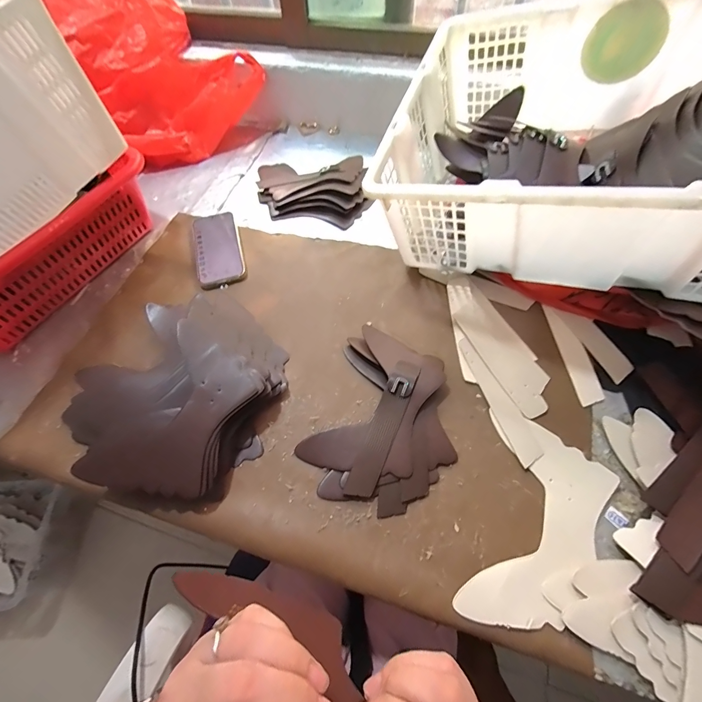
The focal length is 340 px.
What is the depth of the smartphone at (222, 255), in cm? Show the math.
Opposite edges: (210, 215), (224, 285)
Physical size across the line of sight ≈ 11.9 cm
Size in pixels = √((224 - 210)² + (285 - 215)²) = 71 px
Distance = focal length · physical size / size in pixels = 340 · 11.9 / 71 = 57.0 cm
